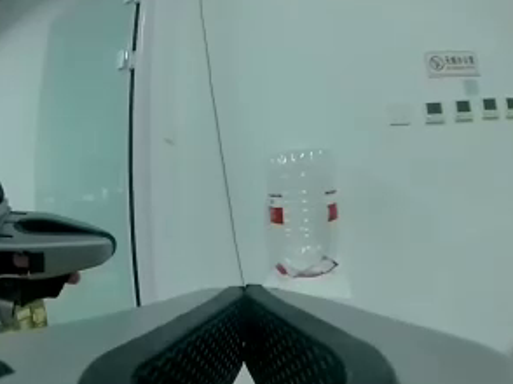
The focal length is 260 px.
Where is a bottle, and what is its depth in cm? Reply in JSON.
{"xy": [304, 213], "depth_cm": 84.5}
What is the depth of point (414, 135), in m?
0.983
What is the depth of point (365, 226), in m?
1.009
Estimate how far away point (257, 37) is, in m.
1.196
